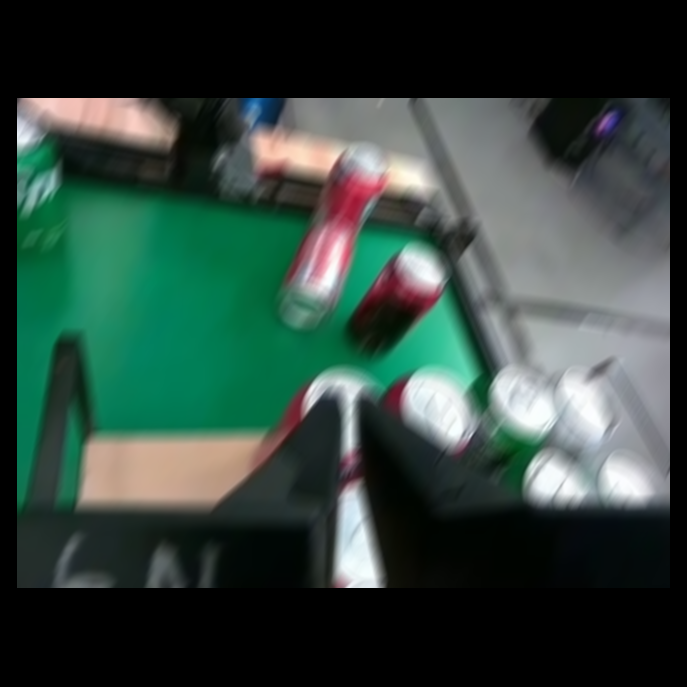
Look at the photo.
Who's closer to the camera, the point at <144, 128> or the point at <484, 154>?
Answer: point at <144, 128>
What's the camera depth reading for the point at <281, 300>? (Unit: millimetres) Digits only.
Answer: 478
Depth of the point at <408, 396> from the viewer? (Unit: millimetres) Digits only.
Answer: 294
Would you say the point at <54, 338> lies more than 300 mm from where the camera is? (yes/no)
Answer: yes
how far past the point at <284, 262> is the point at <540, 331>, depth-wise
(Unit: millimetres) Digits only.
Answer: 1566
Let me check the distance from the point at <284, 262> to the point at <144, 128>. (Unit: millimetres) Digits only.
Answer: 266
